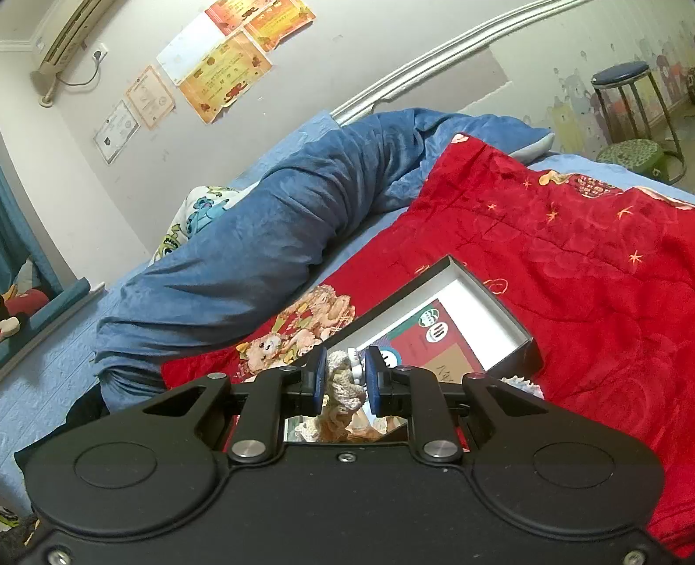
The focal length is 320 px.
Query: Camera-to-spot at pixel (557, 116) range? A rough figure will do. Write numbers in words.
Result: one thousand seventy-seven millimetres
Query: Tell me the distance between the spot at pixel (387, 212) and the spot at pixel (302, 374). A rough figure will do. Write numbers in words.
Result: eight hundred seventy millimetres
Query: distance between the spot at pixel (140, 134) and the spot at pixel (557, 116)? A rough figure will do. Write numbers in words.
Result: one thousand nine hundred five millimetres
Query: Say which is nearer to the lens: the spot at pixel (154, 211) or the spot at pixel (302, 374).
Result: the spot at pixel (302, 374)
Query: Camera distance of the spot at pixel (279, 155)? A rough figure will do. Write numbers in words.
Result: one thousand two hundred thirty-one millimetres
